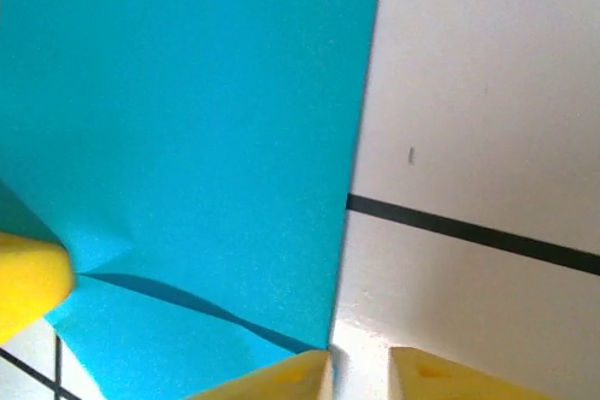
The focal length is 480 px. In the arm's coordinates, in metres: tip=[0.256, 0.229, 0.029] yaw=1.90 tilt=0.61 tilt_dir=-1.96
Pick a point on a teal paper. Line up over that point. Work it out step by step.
Teal paper: pixel (182, 62)
Going straight down, the gripper lands at: (399, 340)
Error right in the image ≈ -0.061 m
Error up in the image ≈ 0.069 m
Image right, in the arm's axes = (cos(yaw), sin(yaw)) = (cos(1.90), sin(1.90)) = (-0.323, 0.946)
Image up, in the arm's axes = (-sin(yaw), cos(yaw)) = (-0.946, -0.323)
Move = error right × image right + error up × image up = -0.061 × (-0.323, 0.946) + 0.069 × (-0.946, -0.323) = (-0.046, -0.080) m
New position = tip + move = (0.256, 0.229) + (-0.046, -0.080) = (0.210, 0.149) m
Length of the move = √((-0.046)² + (-0.080)²) = 0.092 m
Already lined up (within 0.02 m)? 0.092 ≥ 0.02, so no
